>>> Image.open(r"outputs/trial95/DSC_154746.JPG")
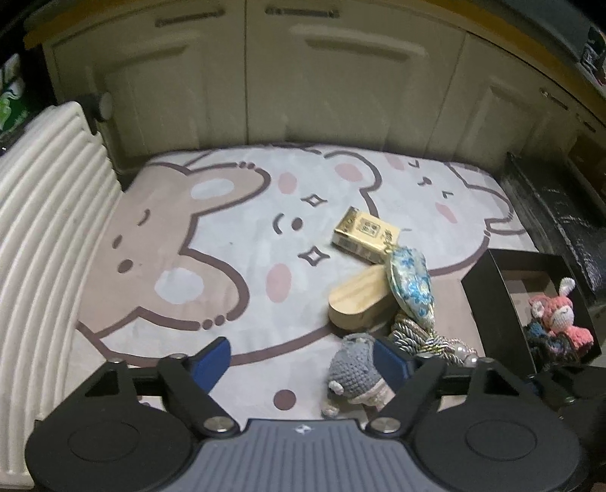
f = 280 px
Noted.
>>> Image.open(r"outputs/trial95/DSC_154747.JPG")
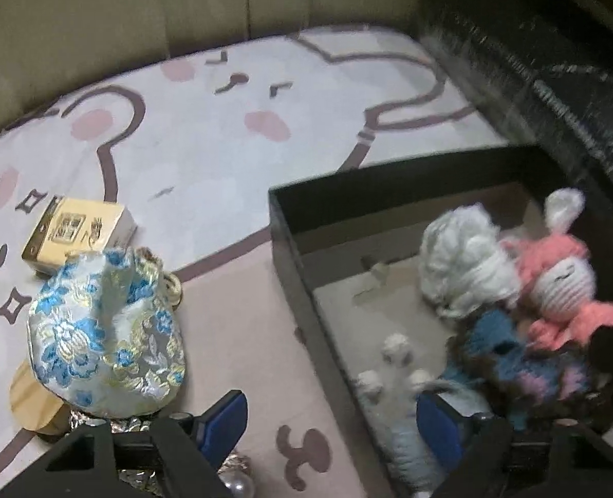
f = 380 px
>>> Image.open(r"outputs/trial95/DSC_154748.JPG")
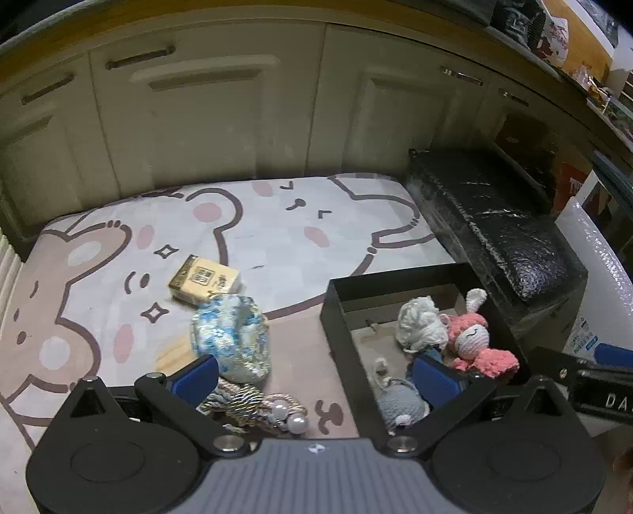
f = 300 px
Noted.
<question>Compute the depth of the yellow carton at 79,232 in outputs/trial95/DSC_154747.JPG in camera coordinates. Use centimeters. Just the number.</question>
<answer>22.7</answer>
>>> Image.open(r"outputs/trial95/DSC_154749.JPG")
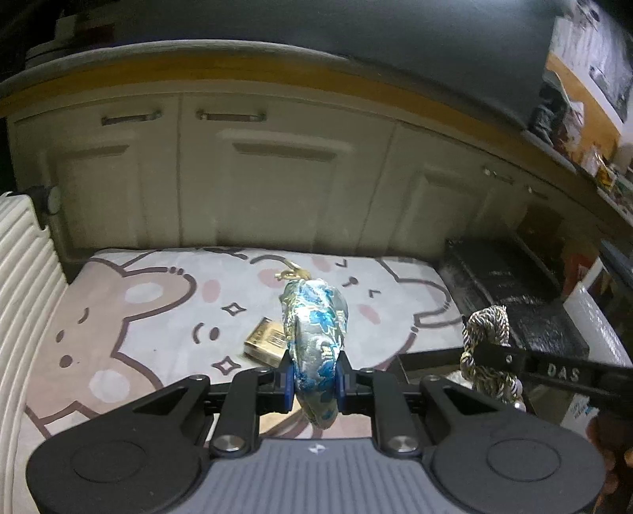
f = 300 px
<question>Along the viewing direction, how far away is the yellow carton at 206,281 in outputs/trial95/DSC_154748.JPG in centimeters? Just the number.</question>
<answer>32.9</answer>
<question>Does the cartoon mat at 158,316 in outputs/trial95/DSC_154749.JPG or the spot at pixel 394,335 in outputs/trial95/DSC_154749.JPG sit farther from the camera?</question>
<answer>spot at pixel 394,335 in outputs/trial95/DSC_154749.JPG</answer>
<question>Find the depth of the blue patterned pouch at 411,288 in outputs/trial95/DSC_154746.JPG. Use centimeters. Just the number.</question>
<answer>24.9</answer>
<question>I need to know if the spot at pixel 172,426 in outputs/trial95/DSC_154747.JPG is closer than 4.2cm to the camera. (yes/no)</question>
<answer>no</answer>
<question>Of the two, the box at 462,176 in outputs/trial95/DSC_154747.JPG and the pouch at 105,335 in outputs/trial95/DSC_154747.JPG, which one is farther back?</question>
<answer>box</answer>
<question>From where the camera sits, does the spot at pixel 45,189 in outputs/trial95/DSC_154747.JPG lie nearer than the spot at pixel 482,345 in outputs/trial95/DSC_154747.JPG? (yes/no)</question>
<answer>no</answer>
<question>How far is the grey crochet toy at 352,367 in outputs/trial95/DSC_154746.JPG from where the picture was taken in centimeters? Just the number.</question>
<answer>22.4</answer>
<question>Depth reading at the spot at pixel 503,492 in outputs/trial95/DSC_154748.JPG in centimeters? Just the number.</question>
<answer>3.8</answer>
